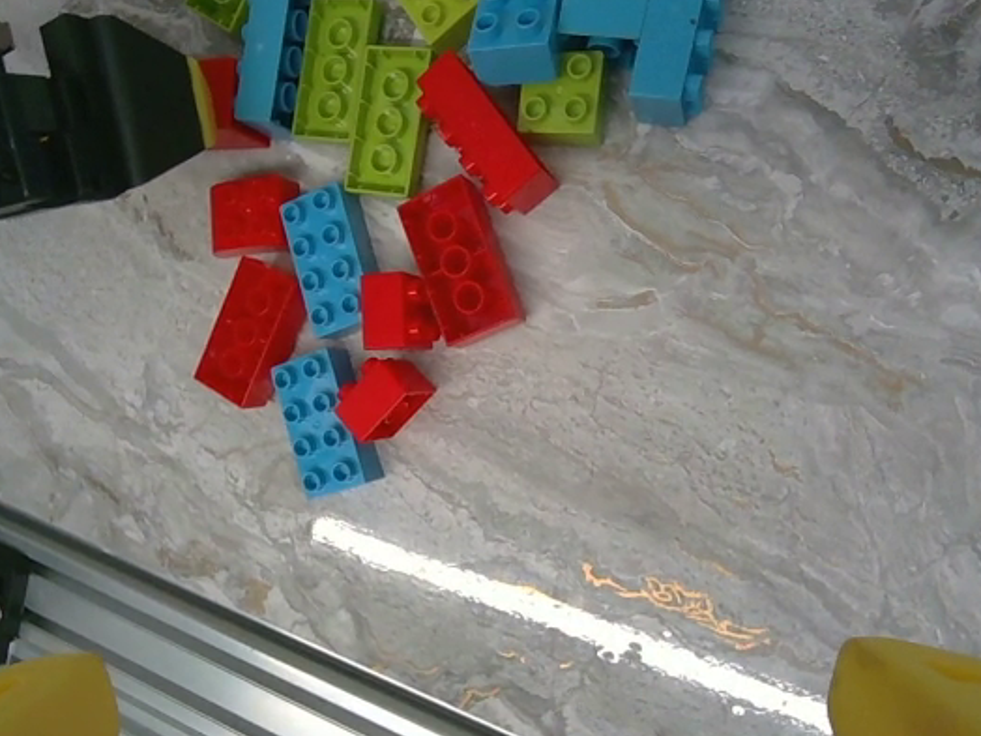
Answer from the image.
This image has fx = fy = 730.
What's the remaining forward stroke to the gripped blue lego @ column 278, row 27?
Roughly 11.2in
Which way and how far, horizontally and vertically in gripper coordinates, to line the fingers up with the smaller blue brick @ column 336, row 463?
2.3in to the left, 3.5in down
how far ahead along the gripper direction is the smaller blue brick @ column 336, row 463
Roughly 8.3in
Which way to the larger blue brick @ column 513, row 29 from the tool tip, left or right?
Right
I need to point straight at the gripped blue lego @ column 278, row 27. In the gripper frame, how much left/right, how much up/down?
3.2in to the left, 3.4in up
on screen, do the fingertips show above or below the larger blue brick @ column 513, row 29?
Below
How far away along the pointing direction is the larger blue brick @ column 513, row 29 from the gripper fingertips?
Roughly 9.3in
